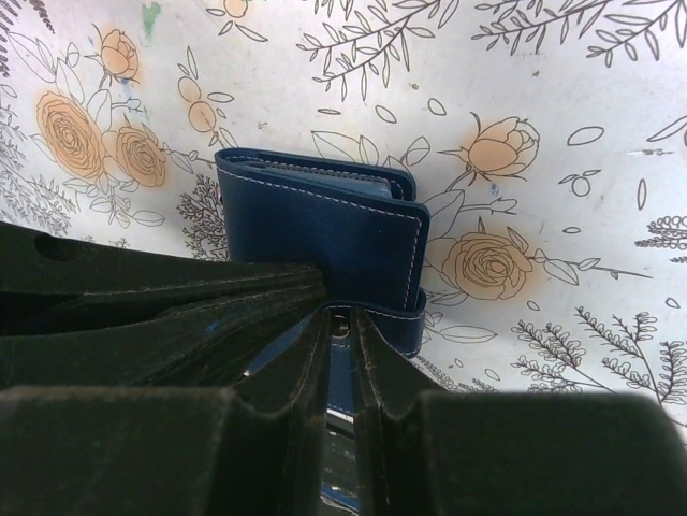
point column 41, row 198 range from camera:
22.4 centimeters
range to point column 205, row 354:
11.0 centimeters
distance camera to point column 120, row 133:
17.6 centimeters
